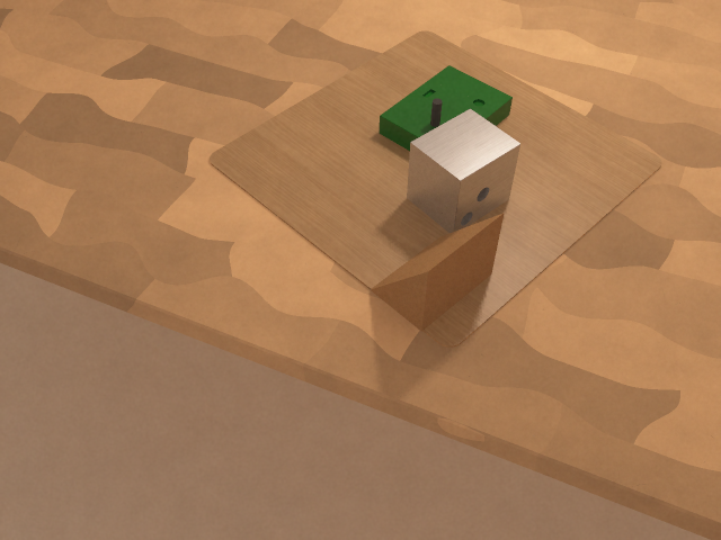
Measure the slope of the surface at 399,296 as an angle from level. About 90°.
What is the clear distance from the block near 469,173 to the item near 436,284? About 1.0 cm.
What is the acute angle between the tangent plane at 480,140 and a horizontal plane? About 0°.
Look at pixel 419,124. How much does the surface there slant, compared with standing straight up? About 90°.
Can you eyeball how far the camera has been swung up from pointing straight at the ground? About 40°.
